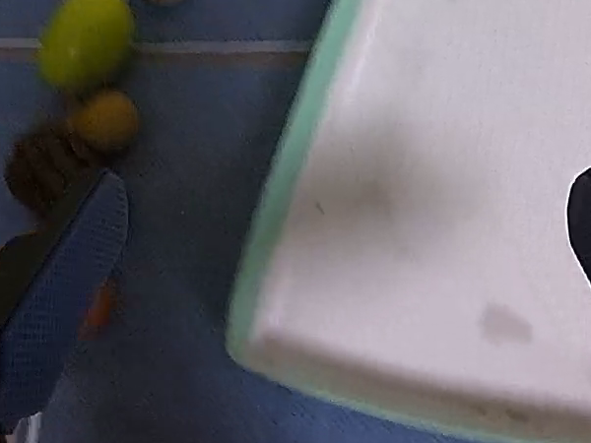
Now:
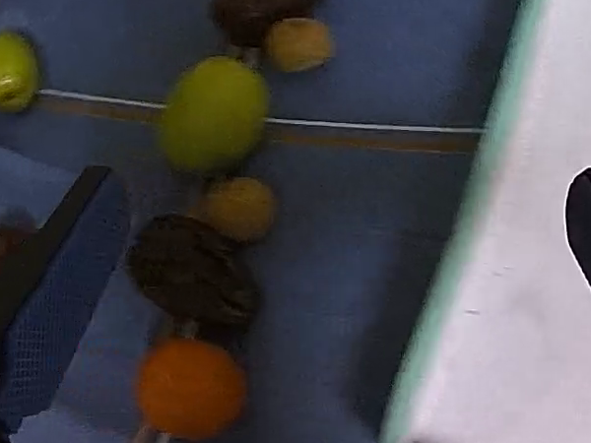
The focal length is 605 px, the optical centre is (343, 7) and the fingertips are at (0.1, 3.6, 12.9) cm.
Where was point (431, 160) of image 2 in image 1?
[279, 71]
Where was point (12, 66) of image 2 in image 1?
out of view
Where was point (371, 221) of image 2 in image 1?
[226, 127]
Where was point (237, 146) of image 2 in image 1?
[106, 66]
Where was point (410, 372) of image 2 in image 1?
[253, 255]
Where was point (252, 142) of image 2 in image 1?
[119, 62]
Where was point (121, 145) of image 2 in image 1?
[9, 80]
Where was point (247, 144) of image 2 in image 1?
[115, 64]
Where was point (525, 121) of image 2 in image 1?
[364, 33]
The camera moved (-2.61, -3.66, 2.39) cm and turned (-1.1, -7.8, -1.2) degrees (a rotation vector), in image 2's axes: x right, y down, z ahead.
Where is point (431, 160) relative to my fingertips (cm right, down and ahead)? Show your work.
Match in image 1: (279, 71)
Lens distortion: small
Corrected for the turn = (279, 71) rotated by (1.1, 7.8, 1.2) degrees = (360, 58)
Parallax in y = 58 - 160 = -102 px
Pixels from centre = 58 - 7 = 51 px
Depth = (focal length × move down - pixels from centre × move ahead) / parallax = (605 × (-3.66) - 51 × 2.39) / (-102) = (-2214.3 - 121.89) / (-102) = -2336.19 / (-102) = 22.9 cm
Right of the camera ≈ 3.4 cm
Down from the camera ≈ 5.9 cm
From the fingertips = (right, down, depth) - fingertips = (3.4, 5.9, 22.9) - (0.1, 3.6, 12.9) = (3.3, 2.3, 10.0) cm
If I closed now, would that point be between the fingertips? no
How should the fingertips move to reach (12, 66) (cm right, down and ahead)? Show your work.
Match in image 1: out of view, so can't triangulate
Estimated depth ≈ 27.9 cm
Right of the camera ≈ -17.2 cm
Down from the camera ≈ 3.0 cm
From the fingertips = (right, down, depth) - fingertips = (-17.2, 3.0, 27.9) - (0.1, 3.6, 12.9) = (-17.3, -0.6, 15.0) cm
If I closed now, would that point be between the fingertips? no
